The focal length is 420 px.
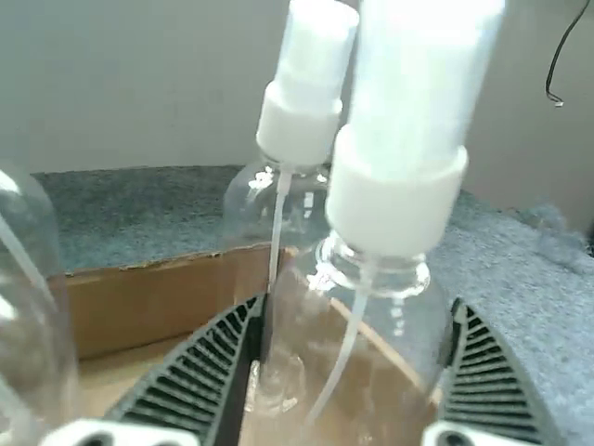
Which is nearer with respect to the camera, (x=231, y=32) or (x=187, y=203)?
(x=187, y=203)

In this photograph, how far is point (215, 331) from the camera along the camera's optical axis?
10.3 centimetres

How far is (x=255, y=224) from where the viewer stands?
0.136 metres

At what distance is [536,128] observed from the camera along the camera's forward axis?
2.019 feet

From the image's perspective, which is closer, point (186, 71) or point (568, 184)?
point (186, 71)

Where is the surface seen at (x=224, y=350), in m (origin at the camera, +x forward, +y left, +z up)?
(0.099, 0.020, -0.030)

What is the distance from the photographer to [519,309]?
260 mm

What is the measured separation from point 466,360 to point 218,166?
0.331 m

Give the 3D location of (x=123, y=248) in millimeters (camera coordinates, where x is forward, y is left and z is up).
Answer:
(252, 111, -15)

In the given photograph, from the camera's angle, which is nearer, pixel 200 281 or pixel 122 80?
pixel 200 281

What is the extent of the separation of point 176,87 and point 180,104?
1.4cm

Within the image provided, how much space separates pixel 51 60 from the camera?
296 mm

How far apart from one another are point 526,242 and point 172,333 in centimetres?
29.6

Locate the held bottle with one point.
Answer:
[371, 371]

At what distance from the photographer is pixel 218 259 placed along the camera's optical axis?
0.187m

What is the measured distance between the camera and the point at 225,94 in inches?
14.48

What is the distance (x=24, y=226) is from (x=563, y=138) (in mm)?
749

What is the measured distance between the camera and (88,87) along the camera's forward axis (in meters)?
0.315
